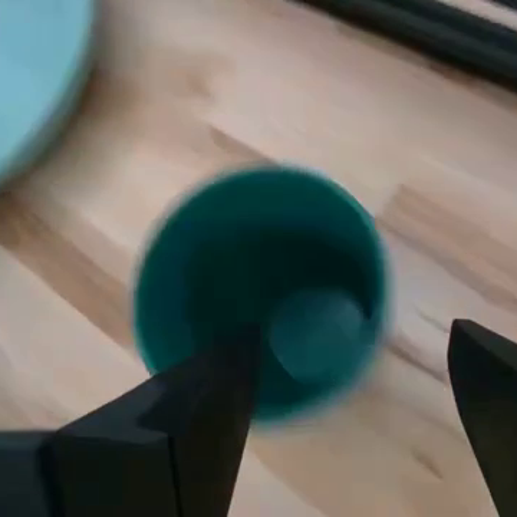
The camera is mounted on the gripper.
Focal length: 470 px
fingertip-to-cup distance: 113 mm
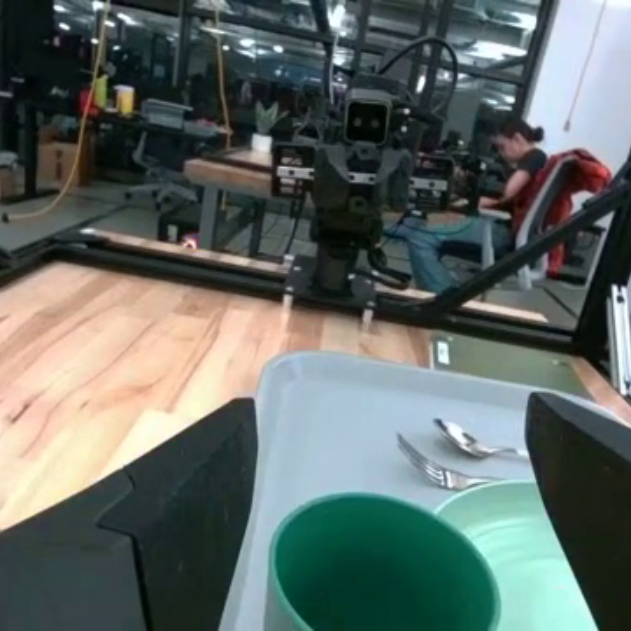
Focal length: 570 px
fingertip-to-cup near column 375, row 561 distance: 145 mm
